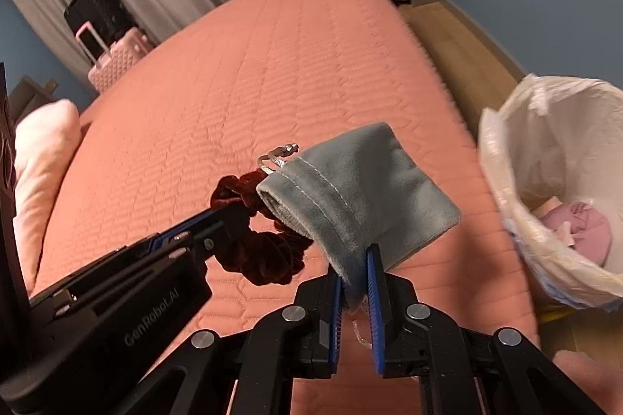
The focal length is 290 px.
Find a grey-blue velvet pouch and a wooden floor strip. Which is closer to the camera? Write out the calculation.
Grey-blue velvet pouch: at (358, 195), depth: about 12.4 cm
Wooden floor strip: at (462, 58), depth: about 112.5 cm
Comparison: 12.4 < 112.5
Closer: grey-blue velvet pouch
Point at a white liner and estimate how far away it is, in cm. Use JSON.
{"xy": [590, 133], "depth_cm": 29.7}
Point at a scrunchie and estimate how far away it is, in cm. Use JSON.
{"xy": [263, 247], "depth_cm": 16.3}
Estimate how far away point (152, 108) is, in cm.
60.1
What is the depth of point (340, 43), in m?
0.45
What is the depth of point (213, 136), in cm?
41.4
